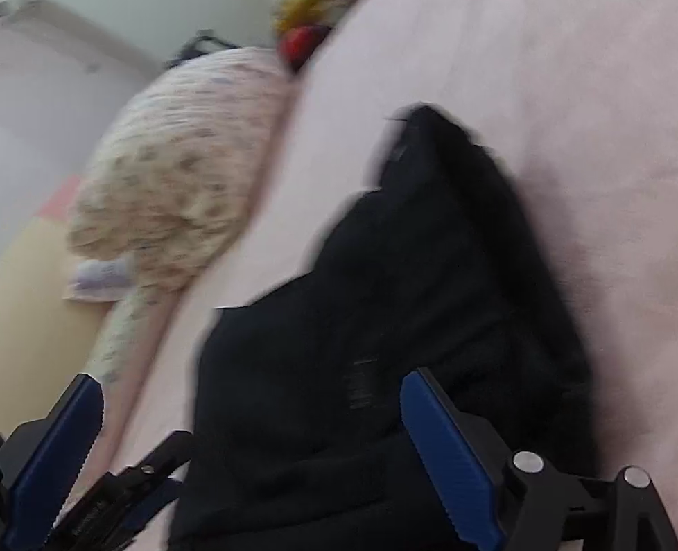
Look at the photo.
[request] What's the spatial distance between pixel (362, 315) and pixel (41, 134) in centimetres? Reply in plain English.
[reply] Roughly 207 cm in a straight line.
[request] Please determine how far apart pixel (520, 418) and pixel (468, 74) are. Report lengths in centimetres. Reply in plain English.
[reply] Close to 30 cm.
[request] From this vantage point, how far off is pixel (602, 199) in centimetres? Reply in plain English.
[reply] Approximately 16 cm.
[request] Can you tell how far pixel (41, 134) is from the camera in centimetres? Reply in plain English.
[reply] I'd say 158 cm.
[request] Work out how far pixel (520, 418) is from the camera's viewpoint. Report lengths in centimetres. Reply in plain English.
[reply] 12 cm, roughly.
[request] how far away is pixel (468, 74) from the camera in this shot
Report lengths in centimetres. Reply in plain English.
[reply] I'd estimate 33 cm.
